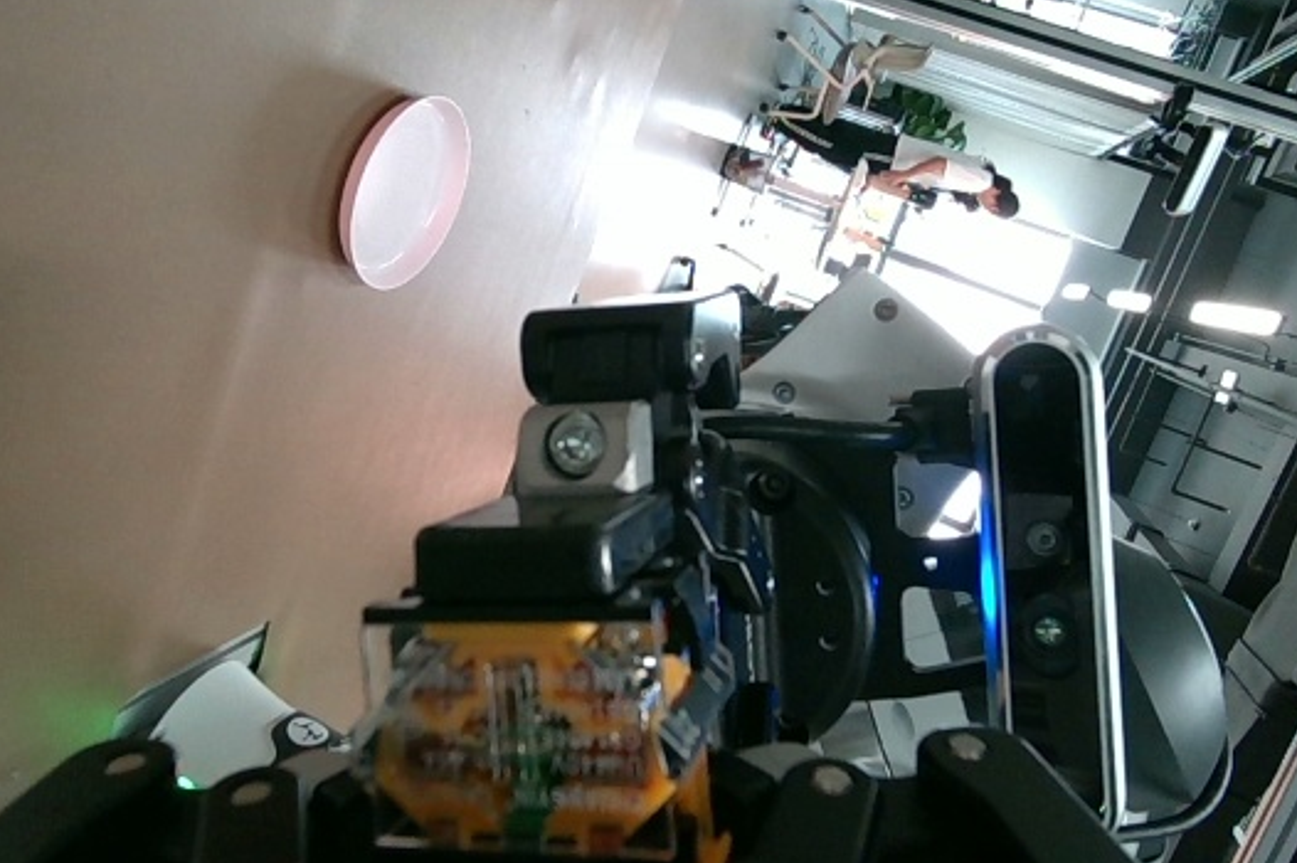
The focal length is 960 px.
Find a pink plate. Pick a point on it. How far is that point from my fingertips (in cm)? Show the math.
Where the fingertips would meet: pixel (569, 694), depth ≈ 16.4 cm
Pink plate: pixel (410, 168), depth ≈ 87.0 cm
Ahead = object depth - fingertip depth = 87.0 - 16.4 = 70.6 cm
Right of the fingertips ≈ -18.9 cm
Down from the fingertips ≈ -21.2 cm
Distance = sqrt(ahead^2 + right^2 + down^2) = sqrt(70.6^2 + (-18.9)^2 + (-21.2)^2) = 76.1 cm
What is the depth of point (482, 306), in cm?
116.0
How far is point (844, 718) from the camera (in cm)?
21.1
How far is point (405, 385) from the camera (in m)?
1.052
